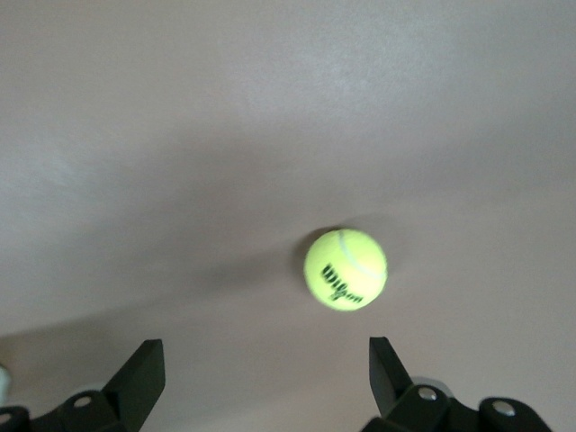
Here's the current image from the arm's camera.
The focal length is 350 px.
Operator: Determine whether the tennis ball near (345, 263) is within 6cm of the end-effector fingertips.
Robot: no
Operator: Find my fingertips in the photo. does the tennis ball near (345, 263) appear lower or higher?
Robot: higher
